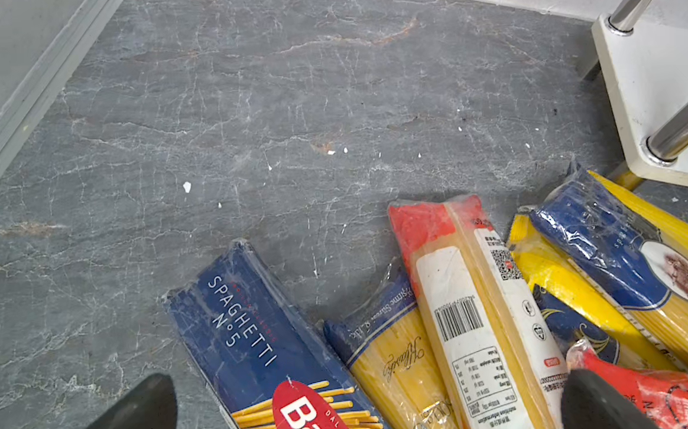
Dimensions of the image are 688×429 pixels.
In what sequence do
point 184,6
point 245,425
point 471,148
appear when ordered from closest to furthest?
point 245,425 < point 471,148 < point 184,6

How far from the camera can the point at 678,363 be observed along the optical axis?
0.901 feet

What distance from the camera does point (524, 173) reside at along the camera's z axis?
1.251ft

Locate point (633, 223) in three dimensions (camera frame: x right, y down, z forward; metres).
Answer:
(0.229, 0.006, 0.299)

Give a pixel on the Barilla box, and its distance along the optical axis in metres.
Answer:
(295, 390), 0.250 metres

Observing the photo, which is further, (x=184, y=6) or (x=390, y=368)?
(x=184, y=6)

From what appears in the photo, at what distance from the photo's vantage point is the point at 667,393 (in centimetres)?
20.9

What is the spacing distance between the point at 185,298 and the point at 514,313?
218mm

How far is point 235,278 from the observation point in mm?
284

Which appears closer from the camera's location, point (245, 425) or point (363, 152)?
point (245, 425)

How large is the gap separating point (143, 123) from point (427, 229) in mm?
278

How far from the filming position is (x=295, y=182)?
362 millimetres

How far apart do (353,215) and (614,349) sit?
21.4cm

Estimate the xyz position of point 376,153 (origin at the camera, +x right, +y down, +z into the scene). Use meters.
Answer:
(0.033, -0.057, 0.381)

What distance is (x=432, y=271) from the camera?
28.5 centimetres

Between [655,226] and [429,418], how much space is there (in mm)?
233

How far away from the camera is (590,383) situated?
3.38 inches

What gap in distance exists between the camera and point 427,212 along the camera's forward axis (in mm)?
313
